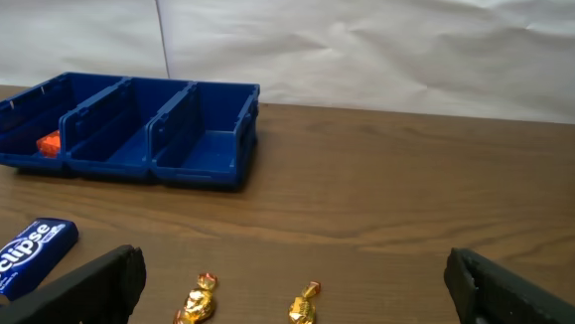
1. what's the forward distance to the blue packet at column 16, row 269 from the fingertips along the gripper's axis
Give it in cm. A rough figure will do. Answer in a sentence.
Counting only the direction the gripper points, the blue packet at column 16, row 269 is ahead of the jaw tips by 10 cm.
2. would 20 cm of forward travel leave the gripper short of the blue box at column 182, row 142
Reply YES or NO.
YES
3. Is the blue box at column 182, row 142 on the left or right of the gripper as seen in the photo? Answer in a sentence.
Horizontally, the blue box at column 182, row 142 is offset from the gripper to the left.
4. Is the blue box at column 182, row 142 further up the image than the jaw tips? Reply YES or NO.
YES.
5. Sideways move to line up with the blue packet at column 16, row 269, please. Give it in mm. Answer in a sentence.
Measured left/right from the fingertips, the blue packet at column 16, row 269 sits 222 mm left.
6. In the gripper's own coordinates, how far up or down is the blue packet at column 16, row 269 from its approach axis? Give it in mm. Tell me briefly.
You'd move 128 mm down.
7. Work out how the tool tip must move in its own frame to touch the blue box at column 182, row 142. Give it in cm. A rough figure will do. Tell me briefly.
Go 16 cm left, 12 cm down and 30 cm forward.
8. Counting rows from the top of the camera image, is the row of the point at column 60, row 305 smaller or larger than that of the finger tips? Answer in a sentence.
The row number is larger for the point at column 60, row 305.
